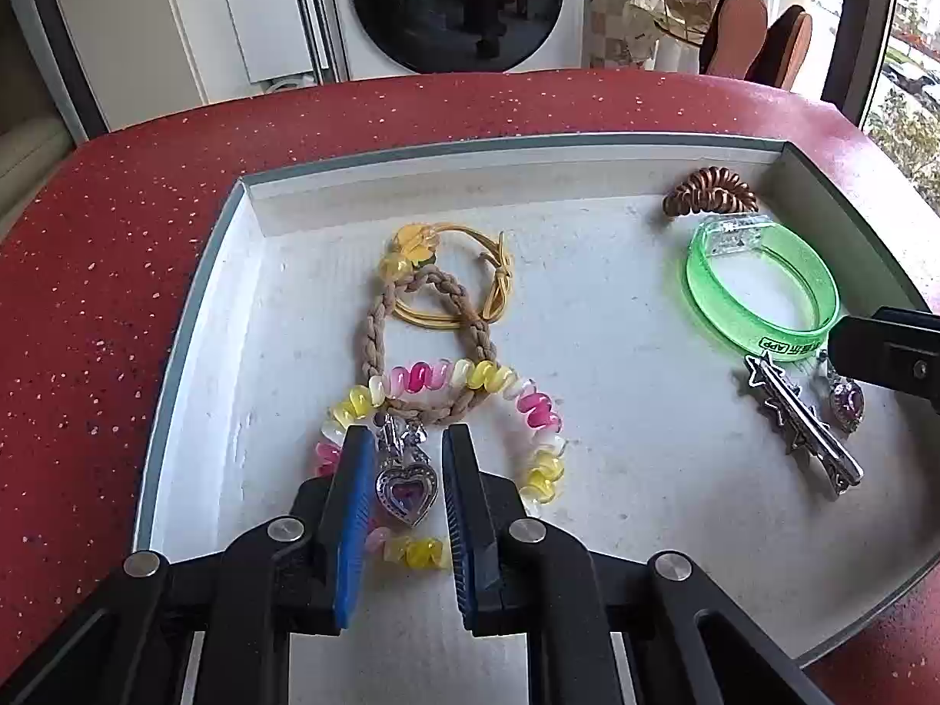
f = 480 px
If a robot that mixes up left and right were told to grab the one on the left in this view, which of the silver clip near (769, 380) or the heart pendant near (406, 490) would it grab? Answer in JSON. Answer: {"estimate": "the silver clip"}
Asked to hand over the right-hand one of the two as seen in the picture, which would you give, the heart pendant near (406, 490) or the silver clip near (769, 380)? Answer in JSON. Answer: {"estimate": "the silver clip"}
